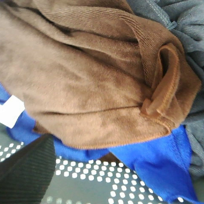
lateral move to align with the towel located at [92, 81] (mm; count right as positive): -41
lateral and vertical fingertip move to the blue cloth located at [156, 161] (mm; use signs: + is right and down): 28, 90
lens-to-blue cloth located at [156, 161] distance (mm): 246
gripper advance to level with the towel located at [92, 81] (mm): 107
